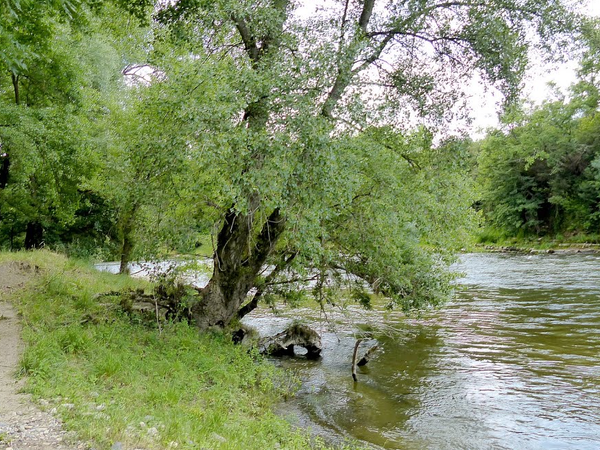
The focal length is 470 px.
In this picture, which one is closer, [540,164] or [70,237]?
[70,237]

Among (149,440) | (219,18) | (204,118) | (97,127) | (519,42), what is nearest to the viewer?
(149,440)

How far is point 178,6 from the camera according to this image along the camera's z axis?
993 cm

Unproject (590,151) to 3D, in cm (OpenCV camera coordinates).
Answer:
(2688, -676, 4270)

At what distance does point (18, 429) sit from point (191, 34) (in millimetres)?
8030

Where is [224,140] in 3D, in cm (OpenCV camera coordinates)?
(-123, -138, 761)

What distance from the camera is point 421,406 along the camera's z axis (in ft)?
29.7

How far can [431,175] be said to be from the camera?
10.8 metres

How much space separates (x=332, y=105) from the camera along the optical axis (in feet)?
28.1

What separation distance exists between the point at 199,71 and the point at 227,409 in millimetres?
5749

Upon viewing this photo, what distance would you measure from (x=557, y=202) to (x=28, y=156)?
43.1m

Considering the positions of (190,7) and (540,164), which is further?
(540,164)

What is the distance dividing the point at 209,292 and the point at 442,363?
6084mm

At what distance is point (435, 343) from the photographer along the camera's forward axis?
1361cm

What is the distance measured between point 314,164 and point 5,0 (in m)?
4.82

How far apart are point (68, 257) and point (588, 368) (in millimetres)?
17592

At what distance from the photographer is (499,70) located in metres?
10.8

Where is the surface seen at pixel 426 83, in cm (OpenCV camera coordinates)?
(296, -331, 1083)

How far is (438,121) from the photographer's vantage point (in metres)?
11.0

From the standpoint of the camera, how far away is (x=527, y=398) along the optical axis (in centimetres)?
916

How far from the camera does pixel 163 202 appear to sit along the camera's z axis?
926 cm

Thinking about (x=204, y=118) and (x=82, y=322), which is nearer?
(x=204, y=118)

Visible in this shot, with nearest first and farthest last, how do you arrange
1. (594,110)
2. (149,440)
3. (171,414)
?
(149,440), (171,414), (594,110)
